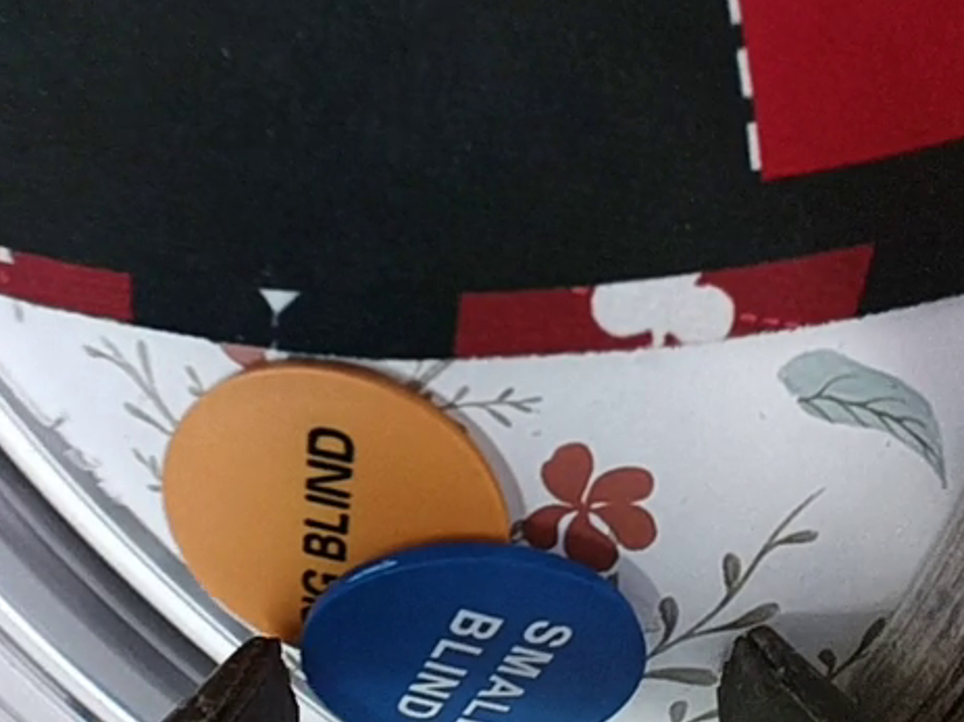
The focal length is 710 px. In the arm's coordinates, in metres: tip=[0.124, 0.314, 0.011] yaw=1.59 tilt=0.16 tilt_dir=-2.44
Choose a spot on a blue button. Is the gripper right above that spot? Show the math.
Blue button: at (461, 648)
Going straight down, the gripper lands at: (508, 672)
Gap right in the image: about -0.007 m
Gap up in the image: about 0.007 m
Image right, in the arm's axes = (cos(yaw), sin(yaw)) = (cos(1.59), sin(1.59)) = (-0.019, 1.000)
Image up, in the arm's axes = (-sin(yaw), cos(yaw)) = (-1.000, -0.019)
Move = gap right * image right + gap up * image up = -0.007 * (-0.019, 1.000) + 0.007 * (-1.000, -0.019) = (-0.007, -0.007) m
Target = tip + move = (0.124, 0.314) + (-0.007, -0.007) = (0.117, 0.307) m
Distance to move = sqrt((-0.007)^2 + (-0.007)^2) = 0.010 m
Lined up (within 0.02 m)? 0.010 < 0.02, so yes
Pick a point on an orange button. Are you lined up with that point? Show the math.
Orange button: at (309, 471)
Going straight down, the gripper lands at: (508, 672)
Gap right in the image: about -0.025 m
Gap up in the image: about 0.033 m
Image right, in the arm's axes = (cos(yaw), sin(yaw)) = (cos(1.59), sin(1.59)) = (-0.019, 1.000)
Image up, in the arm's axes = (-sin(yaw), cos(yaw)) = (-1.000, -0.019)
Move = gap right * image right + gap up * image up = -0.025 * (-0.019, 1.000) + 0.033 * (-1.000, -0.019) = (-0.033, -0.026) m
Target = tip + move = (0.124, 0.314) + (-0.033, -0.026) = (0.091, 0.288) m
Distance to move = sqrt((-0.033)^2 + (-0.026)^2) = 0.042 m
Lined up (within 0.02 m)? 0.042 >= 0.02, so no
